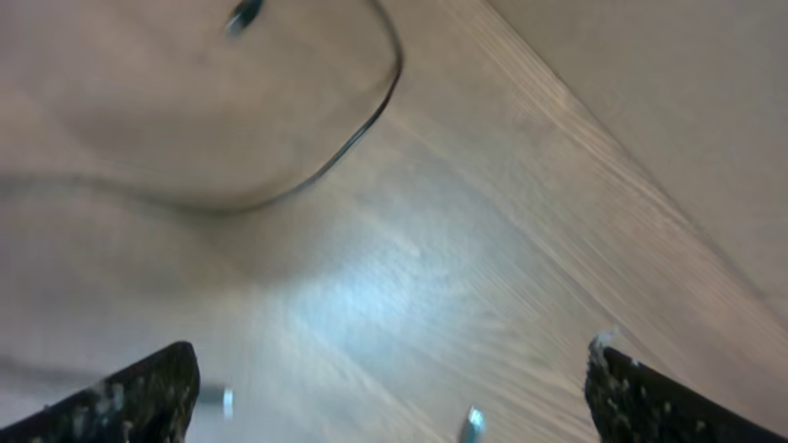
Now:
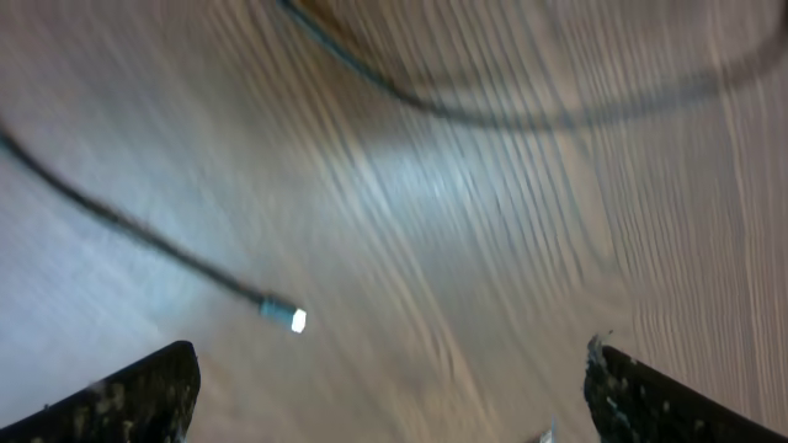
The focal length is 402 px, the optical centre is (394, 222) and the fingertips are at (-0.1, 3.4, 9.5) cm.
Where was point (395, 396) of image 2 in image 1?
[331, 428]
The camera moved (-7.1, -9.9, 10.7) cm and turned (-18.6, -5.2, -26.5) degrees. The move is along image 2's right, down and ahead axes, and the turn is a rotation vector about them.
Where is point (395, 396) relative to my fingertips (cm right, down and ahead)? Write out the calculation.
In image 1: (331, 428)
Lens distortion: small
With the camera's turn undone = (331, 428) rotated by (18.6, 5.2, 26.5) degrees = (323, 249)
Disparity in y = 249 − 396 = -147 px
Pixels from centre = 249 − 222 = 27 px
Depth = (focal length × move down − pixels from centre × move ahead) ÷ disparity = (402 × (-9.9) − 27 × 10.7) ÷ (-147) = (-3979.8 − 288.9) ÷ (-147) = -4268.7 ÷ (-147) = 29.0 cm
Right of the camera ≈ 0.1 cm
Down from the camera ≈ 12.7 cm
Offset = (right, down, depth) − fingertips = (0.1, 12.7, 29.0) − (-0.1, 3.4, 9.5) = (0.2, 9.3, 19.5) cm
If I closed now, would that point be between the fingertips? no
